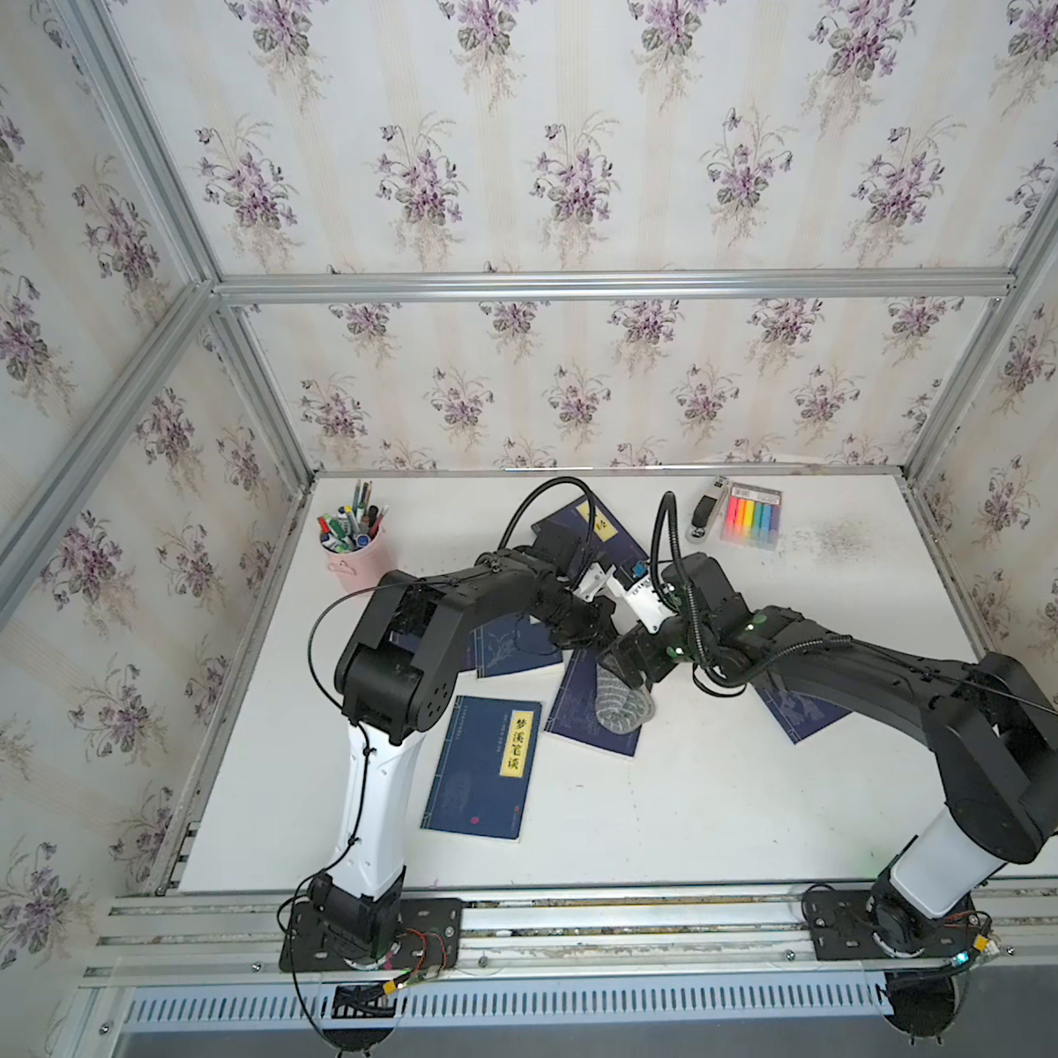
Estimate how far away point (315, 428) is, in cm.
119.2
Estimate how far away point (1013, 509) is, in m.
1.03
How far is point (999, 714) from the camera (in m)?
0.52
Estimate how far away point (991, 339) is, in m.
1.03
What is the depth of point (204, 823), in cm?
83.5
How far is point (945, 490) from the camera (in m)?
1.21
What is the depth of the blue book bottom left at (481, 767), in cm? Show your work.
Real span ~ 17.9 cm
Edges: (469, 835), (493, 699)
Span in pixels = sqrt((493 - 469)**2 + (835 - 699)**2) = 138 px
Focal length ~ 640 px
Depth = focal length * real span / span in pixels = 640 * 17.9 / 138 = 83.0 cm
